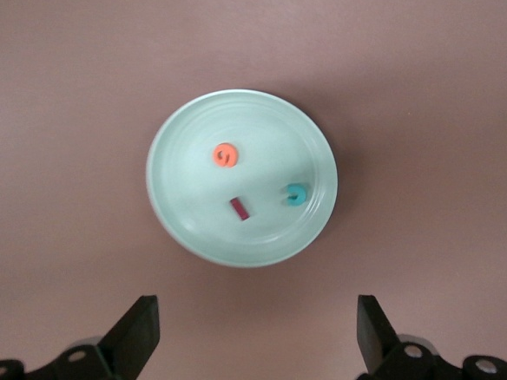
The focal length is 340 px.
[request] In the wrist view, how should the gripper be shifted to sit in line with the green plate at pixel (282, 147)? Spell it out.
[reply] zero inches right and three inches up
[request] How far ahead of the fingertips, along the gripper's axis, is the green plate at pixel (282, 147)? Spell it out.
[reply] eight inches
